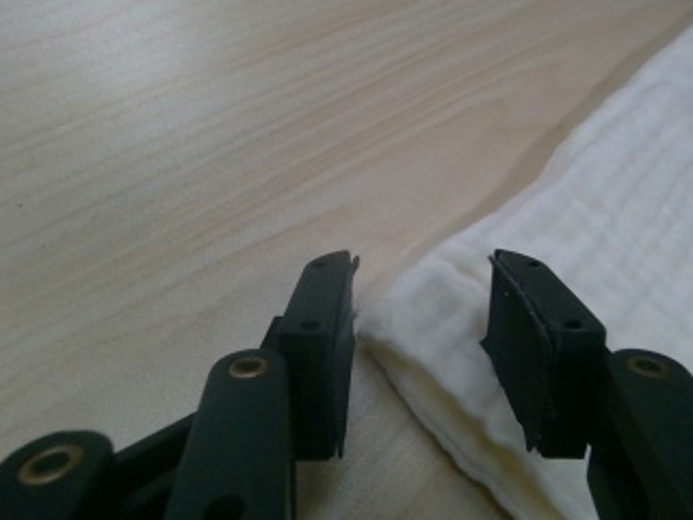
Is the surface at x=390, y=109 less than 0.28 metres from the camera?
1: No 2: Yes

2: Yes

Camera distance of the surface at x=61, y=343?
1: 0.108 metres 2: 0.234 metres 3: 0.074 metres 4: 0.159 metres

1: 0.108 metres

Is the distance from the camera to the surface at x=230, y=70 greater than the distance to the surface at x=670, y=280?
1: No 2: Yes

2: Yes

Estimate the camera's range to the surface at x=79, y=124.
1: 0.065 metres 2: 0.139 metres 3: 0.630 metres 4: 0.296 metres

2: 0.139 metres

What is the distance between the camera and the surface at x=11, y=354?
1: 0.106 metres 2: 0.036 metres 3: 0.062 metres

1: 0.106 metres

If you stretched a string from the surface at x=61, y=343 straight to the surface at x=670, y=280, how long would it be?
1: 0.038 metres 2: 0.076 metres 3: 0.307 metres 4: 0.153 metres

4: 0.153 metres

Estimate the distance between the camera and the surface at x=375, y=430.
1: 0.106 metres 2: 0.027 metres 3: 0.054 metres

1: 0.106 metres

